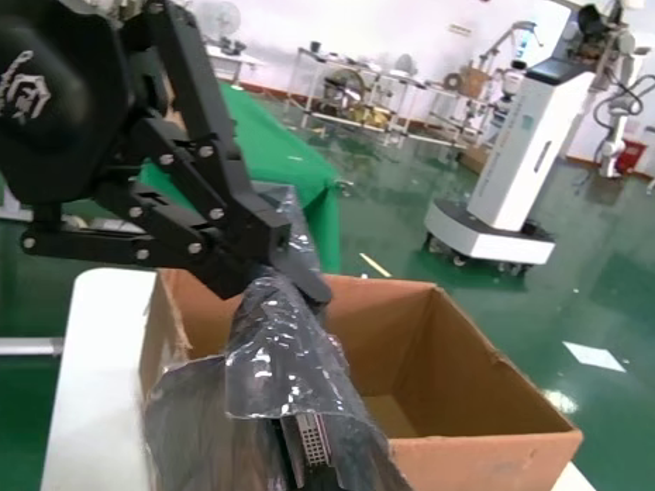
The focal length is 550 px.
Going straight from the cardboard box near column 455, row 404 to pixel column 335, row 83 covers 559 cm.
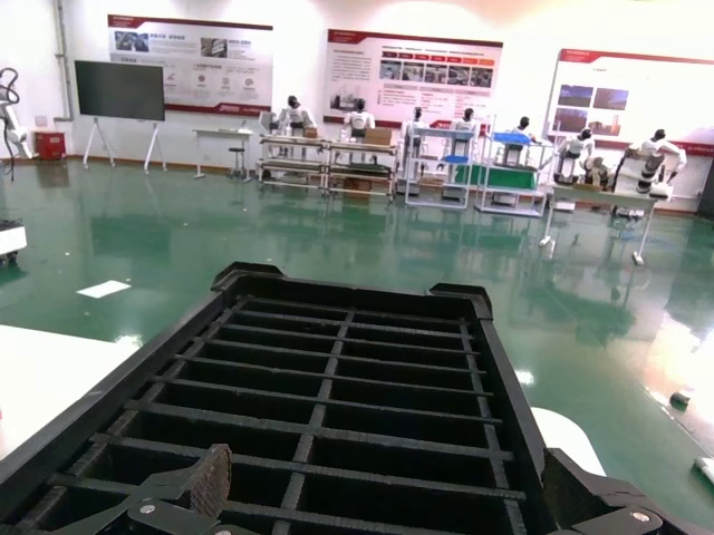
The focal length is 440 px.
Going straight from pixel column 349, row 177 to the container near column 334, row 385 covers 625 cm.
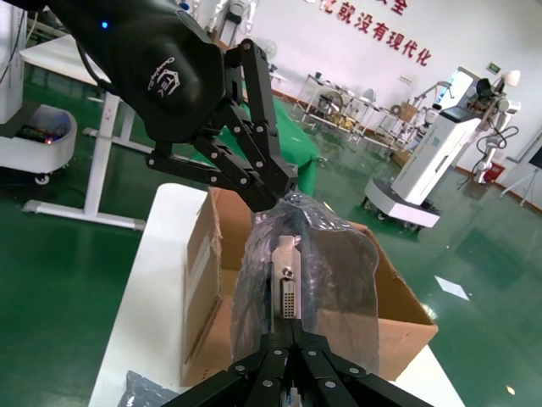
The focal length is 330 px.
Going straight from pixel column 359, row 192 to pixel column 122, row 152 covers 246 cm.
